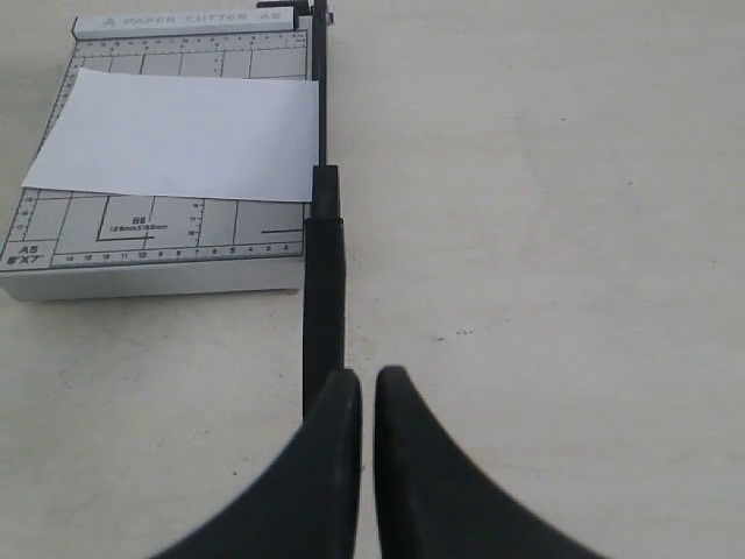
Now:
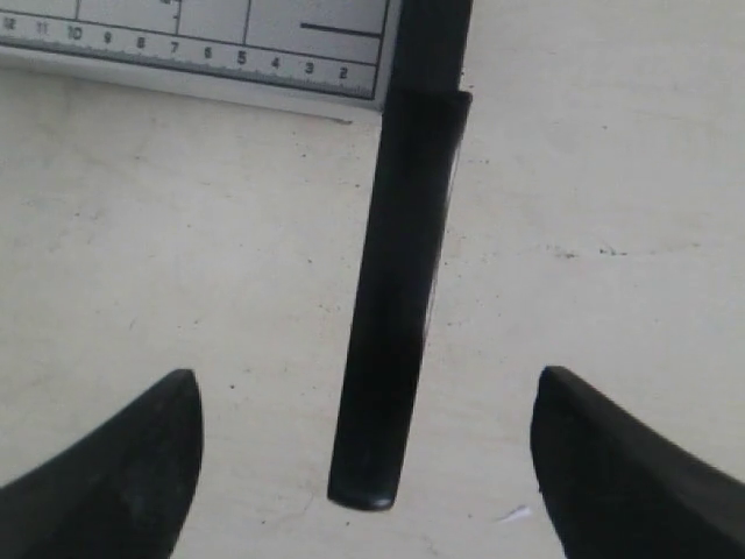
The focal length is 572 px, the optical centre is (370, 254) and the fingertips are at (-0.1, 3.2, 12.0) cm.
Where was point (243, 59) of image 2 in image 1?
[233, 251]
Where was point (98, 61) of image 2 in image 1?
[154, 264]
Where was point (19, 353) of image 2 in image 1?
[74, 483]
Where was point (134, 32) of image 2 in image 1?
[175, 249]
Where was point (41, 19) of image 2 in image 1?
[124, 252]
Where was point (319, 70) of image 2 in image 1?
[273, 248]
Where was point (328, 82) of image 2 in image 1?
[279, 252]
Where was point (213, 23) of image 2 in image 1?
[217, 239]
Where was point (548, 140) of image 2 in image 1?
[409, 281]
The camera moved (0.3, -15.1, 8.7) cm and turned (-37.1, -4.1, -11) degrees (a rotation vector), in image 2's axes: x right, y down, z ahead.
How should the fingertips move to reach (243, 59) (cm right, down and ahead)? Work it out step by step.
Match in image 1: (233, 251)
Lens distortion: small
Corrected for the turn = (233, 251) rotated by (37.1, 4.1, 11) degrees = (292, -210)
Shift in y = -210 - 59 = -269 px
Pixels from centre = -210 - 254 = -464 px
Depth = (focal length * move down - pixels from centre * move ahead) / shift = (572 * (-15.1) - (-464) * 8.7) / (-269) = (-8637.2 - (-4036.8)) / (-269) = -4600.4 / (-269) = 17.1 cm
Right of the camera = (x - centre x) * depth / focal length = (243 - 370) * 17.1 / 572 = -3.8 cm
Down from the camera = (y - centre y) * depth / focal length = (59 - 254) * 17.1 / 572 = -5.8 cm
Offset = (right, down, depth) - fingertips = (-3.8, -5.8, 17.1) - (-0.1, 3.2, 12.0) = (-3.7, -9.0, 5.1) cm
Is that point where the fingertips would close? no
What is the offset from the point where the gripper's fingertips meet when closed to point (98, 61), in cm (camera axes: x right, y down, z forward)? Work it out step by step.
Match in image 1: (154, 264)
Lens distortion: small
Corrected for the turn = (154, 264) rotated by (37.1, 4.1, 11) degrees = (196, -209)
Shift in y = -209 - 61 = -270 px
Pixels from centre = -209 - 254 = -463 px
Depth = (focal length * move down - pixels from centre * move ahead) / shift = (572 * (-15.1) - (-463) * 8.7) / (-270) = (-8637.2 - (-4028.1)) / (-270) = -4609.1 / (-270) = 17.1 cm
Right of the camera = (x - centre x) * depth / focal length = (98 - 370) * 17.1 / 572 = -8.1 cm
Down from the camera = (y - centre y) * depth / focal length = (61 - 254) * 17.1 / 572 = -5.8 cm
Offset = (right, down, depth) - fingertips = (-8.1, -5.8, 17.1) - (-0.1, 3.2, 12.0) = (-8.0, -9.0, 5.1) cm
Is that point where the fingertips would close? no
